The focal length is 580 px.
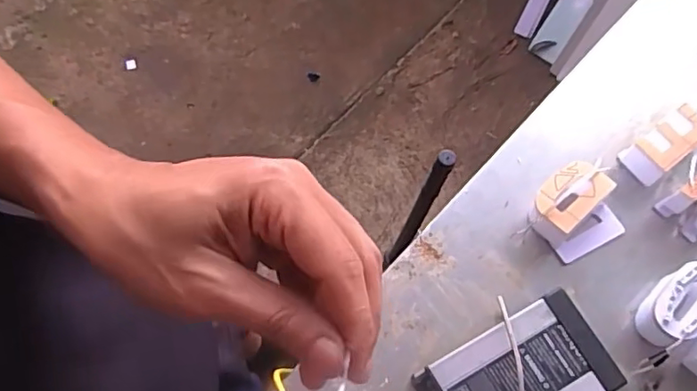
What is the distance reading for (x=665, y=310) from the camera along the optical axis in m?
0.575

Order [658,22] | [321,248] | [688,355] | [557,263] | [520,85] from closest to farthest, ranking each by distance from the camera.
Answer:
[321,248], [688,355], [557,263], [658,22], [520,85]

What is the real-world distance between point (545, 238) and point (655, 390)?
0.656 ft

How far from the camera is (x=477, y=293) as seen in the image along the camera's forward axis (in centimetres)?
63.0

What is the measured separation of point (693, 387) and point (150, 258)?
2.035 feet

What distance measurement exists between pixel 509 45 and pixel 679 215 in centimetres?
111.7

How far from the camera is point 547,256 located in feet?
2.132

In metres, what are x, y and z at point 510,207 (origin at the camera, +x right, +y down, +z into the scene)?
(0.191, 0.015, 0.680)

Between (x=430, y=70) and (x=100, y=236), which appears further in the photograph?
(x=430, y=70)

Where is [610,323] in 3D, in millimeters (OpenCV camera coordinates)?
(286, 141, 612)

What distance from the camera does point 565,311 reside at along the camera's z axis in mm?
566

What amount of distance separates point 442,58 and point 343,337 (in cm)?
155.5

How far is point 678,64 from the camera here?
79.9 centimetres

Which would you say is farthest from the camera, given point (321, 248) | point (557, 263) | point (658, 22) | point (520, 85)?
point (520, 85)

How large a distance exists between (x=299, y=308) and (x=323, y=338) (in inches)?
0.57

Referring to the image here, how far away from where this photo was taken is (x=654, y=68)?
0.813 metres

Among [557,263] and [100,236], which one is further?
[557,263]

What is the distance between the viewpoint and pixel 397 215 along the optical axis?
1490mm

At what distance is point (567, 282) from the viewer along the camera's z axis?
63.0 cm

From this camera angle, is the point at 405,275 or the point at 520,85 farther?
the point at 520,85

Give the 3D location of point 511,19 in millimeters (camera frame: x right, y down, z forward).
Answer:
(464, -492, 1696)

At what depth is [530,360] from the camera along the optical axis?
0.551 metres

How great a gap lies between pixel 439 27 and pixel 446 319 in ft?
4.134
